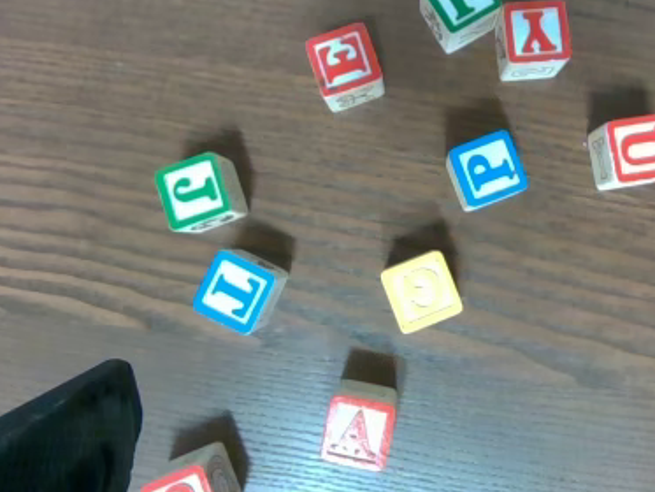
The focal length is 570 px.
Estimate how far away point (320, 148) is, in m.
0.30
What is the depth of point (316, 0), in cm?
30.6
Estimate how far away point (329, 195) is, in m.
0.30
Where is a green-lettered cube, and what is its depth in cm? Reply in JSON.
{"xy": [199, 181], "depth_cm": 26.6}
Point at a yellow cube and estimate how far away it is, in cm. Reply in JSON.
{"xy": [417, 280], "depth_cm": 26.2}
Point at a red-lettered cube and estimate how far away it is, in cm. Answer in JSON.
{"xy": [339, 50], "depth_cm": 27.2}
